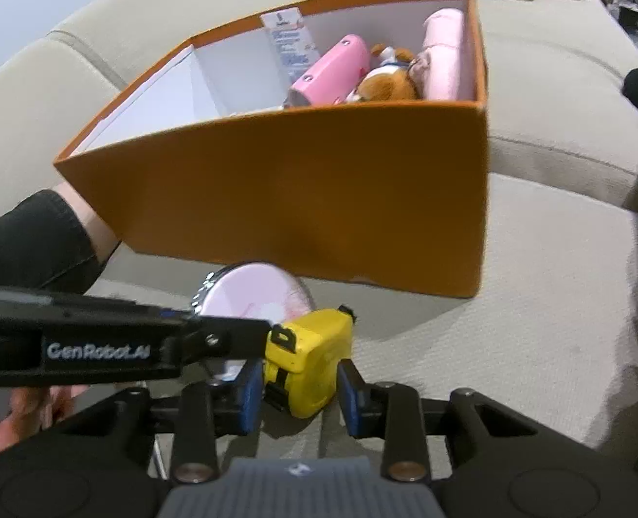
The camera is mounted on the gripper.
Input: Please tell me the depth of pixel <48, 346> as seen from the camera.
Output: 7.8 centimetres
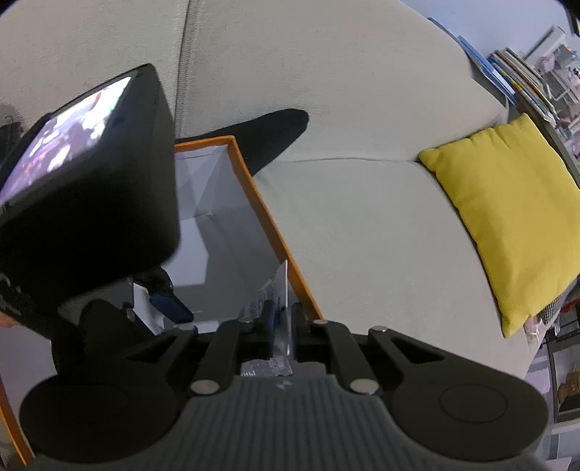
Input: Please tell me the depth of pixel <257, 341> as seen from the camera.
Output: 8.6 centimetres
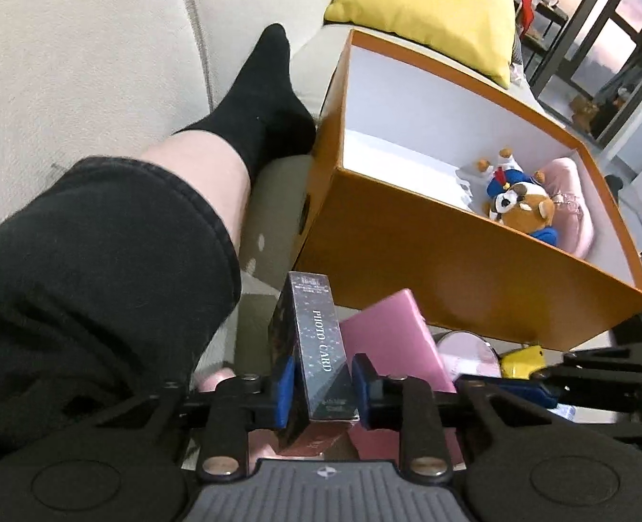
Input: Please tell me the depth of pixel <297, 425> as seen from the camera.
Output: 12.6 centimetres
